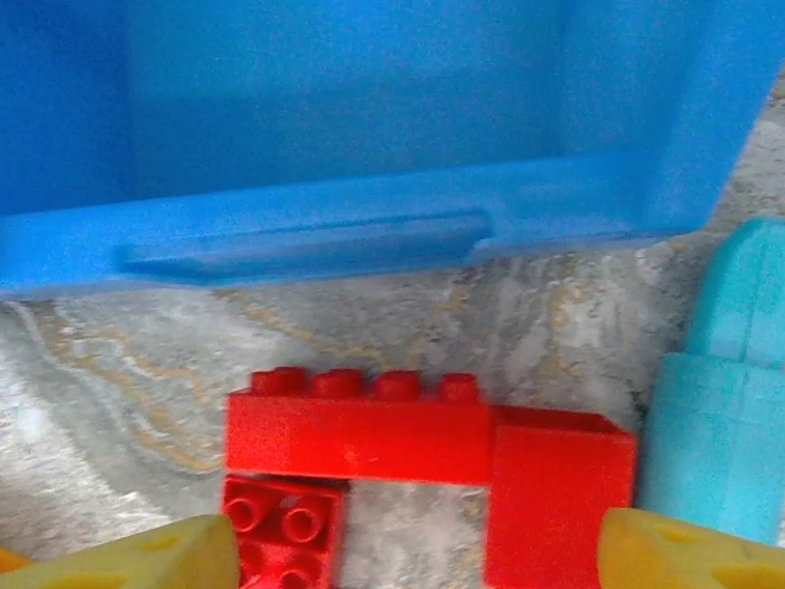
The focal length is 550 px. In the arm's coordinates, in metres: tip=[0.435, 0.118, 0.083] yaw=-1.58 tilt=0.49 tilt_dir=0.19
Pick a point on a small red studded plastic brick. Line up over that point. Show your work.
Small red studded plastic brick: at (332, 426)
Going straight down, the gripper lands at: (434, 489)
Offset right in the picture ≈ -0.023 m
Offset up in the picture ≈ 0.015 m
Picture right, in the arm's axes = (cos(yaw), sin(yaw)) = (cos(-1.58), sin(-1.58)) = (-0.009, -1.000)
Picture up, in the arm's axes = (-sin(yaw), cos(yaw)) = (1.000, -0.009)
Move = offset right × picture right + offset up × picture up = -0.023 × (-0.009, -1.000) + 0.015 × (1.000, -0.009) = (0.015, 0.023) m
Goal = tip + move = (0.435, 0.118) + (0.015, 0.023) = (0.450, 0.141) m
Distance to move = √(0.015² + 0.023²) = 0.027 m
Lined up before moving (within 0.02 m)? 0.027 ≥ 0.02, so no
